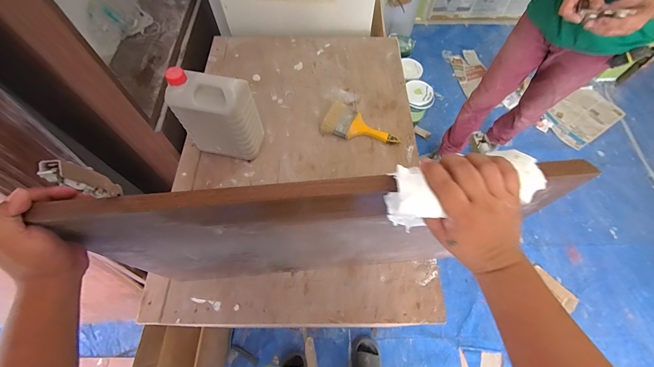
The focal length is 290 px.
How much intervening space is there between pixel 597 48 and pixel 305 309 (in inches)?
44.76

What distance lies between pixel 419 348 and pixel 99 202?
4.333 ft

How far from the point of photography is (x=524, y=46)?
3.439 feet

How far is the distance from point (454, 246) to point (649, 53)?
2.645 metres

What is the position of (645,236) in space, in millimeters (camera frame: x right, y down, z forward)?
(1624, 273, 1470)

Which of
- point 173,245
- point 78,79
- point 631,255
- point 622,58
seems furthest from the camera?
point 631,255

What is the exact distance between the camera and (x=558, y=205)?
4.982 feet

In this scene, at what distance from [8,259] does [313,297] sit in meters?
0.483

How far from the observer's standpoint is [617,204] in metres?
1.560

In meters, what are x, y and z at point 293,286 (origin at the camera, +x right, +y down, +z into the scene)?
(-0.075, 0.232, 0.645)

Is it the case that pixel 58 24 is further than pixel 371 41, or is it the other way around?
pixel 371 41

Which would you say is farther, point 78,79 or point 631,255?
point 631,255

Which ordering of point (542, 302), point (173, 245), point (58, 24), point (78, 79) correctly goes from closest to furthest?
1. point (542, 302)
2. point (173, 245)
3. point (58, 24)
4. point (78, 79)

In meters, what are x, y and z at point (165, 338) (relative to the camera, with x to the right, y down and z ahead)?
(-0.564, 0.543, 1.005)

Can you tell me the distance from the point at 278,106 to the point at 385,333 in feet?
3.428

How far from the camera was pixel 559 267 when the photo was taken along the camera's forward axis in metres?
1.402

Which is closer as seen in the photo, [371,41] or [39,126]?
[39,126]

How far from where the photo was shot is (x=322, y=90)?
3.011 feet

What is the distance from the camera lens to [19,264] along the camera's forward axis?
0.303 metres

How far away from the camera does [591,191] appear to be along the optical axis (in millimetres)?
1604

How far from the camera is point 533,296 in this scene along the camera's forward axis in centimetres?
29.5

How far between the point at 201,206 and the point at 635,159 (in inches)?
96.91

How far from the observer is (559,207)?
1.510 metres
